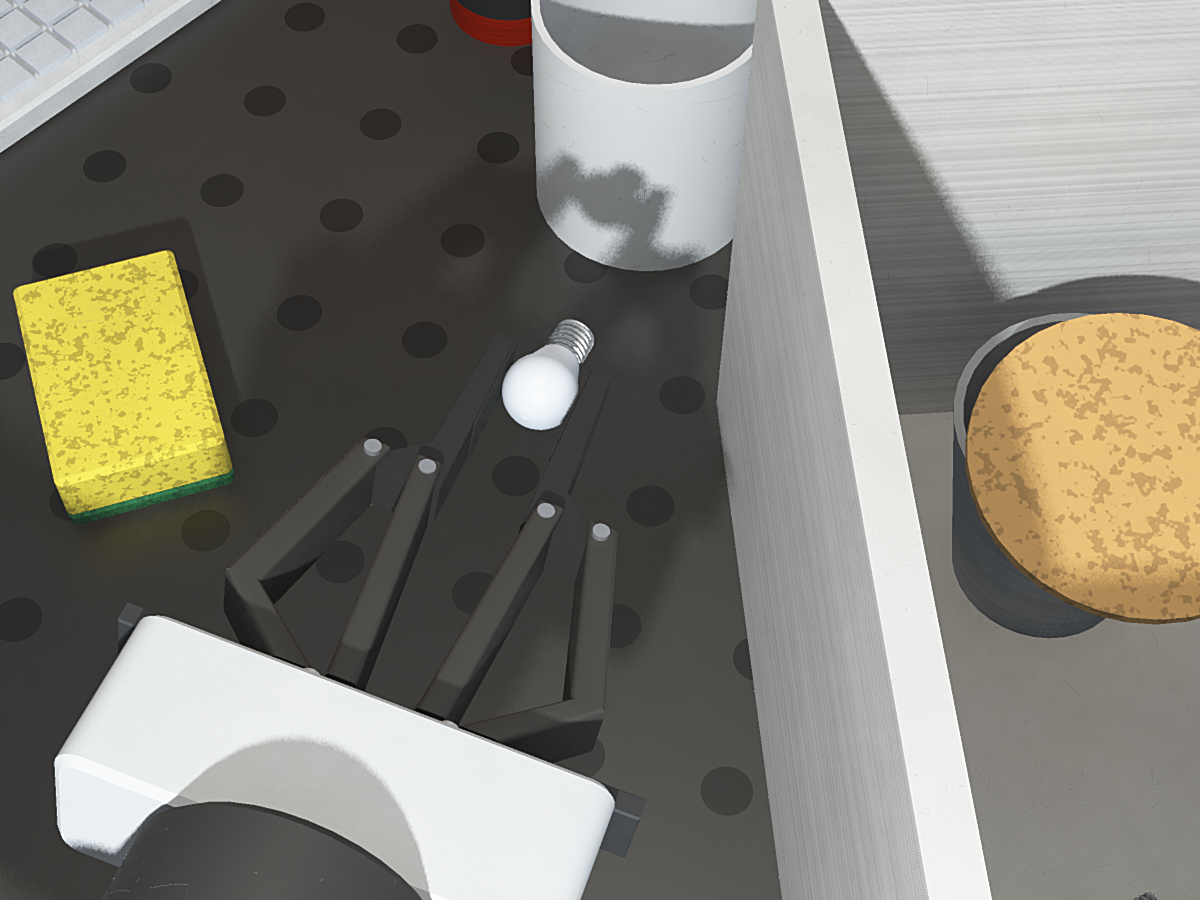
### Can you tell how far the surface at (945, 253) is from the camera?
approx. 25.0 in

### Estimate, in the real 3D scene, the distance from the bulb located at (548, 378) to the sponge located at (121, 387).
approx. 8.7 in

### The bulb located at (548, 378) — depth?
approx. 20.8 in

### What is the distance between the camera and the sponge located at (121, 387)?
approx. 27.0 in

